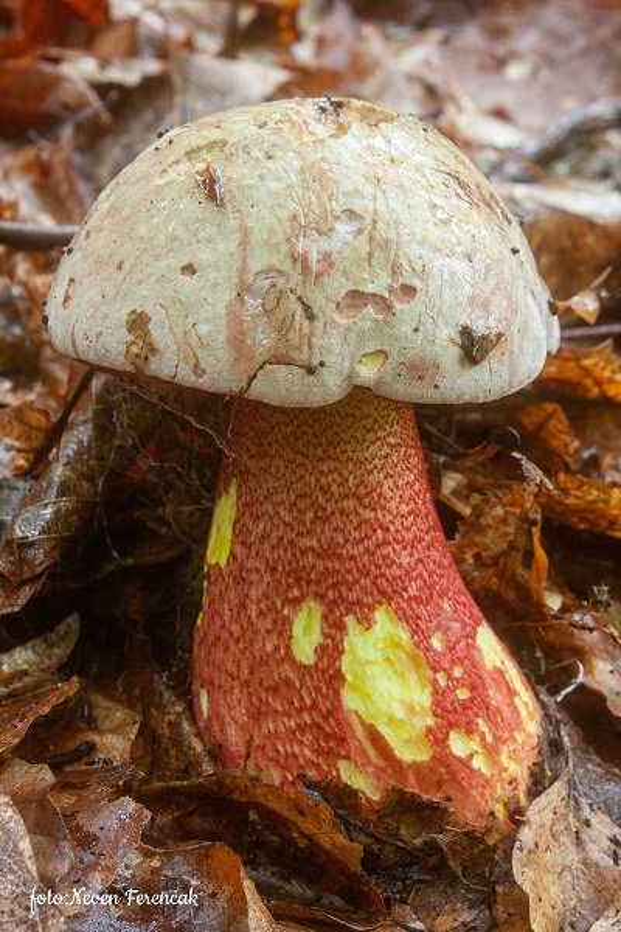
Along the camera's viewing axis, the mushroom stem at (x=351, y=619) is 0.296 m out.
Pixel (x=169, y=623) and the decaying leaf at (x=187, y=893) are 0.093 m apart.
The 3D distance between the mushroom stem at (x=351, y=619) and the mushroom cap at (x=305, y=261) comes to 0.084 m.
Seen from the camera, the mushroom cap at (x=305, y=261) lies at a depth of 0.257 m.
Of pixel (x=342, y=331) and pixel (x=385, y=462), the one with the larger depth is pixel (x=385, y=462).
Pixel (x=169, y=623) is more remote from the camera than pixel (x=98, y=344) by 0.088 m.
